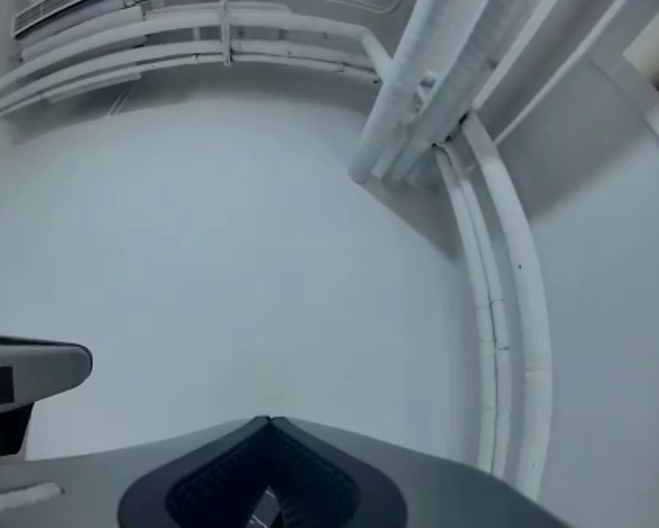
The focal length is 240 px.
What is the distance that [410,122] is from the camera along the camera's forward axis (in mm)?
997

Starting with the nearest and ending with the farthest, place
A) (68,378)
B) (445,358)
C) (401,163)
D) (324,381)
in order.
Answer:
(68,378)
(324,381)
(445,358)
(401,163)

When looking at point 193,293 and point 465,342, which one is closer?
point 193,293

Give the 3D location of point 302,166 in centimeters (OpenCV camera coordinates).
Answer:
(-12.0, -48.7, 116.7)

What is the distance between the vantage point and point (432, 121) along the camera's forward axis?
0.903 meters

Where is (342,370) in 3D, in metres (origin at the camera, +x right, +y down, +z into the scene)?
(0.059, 0.403, 0.852)

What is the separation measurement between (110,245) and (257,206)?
688mm

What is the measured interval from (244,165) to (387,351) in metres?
1.068

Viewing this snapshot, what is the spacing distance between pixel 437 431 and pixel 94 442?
144.3 cm

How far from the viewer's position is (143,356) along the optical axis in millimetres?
653

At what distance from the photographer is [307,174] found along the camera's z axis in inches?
45.48

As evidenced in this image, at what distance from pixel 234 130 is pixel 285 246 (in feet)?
2.498

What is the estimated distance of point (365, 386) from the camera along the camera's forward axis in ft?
2.800

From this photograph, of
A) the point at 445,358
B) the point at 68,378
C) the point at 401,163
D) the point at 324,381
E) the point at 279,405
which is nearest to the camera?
the point at 68,378

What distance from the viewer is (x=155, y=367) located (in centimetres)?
65.3

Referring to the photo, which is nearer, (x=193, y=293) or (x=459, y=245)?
(x=193, y=293)

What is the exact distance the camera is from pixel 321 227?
1056 mm

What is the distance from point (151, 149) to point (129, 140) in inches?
8.02

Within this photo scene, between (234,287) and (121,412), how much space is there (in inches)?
26.40

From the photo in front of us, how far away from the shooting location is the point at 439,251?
119.9cm

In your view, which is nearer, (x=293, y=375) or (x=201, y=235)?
(x=293, y=375)

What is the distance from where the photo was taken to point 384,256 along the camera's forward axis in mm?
1093

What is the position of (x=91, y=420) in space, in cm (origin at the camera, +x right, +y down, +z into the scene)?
(-89.2, 57.5, 48.3)
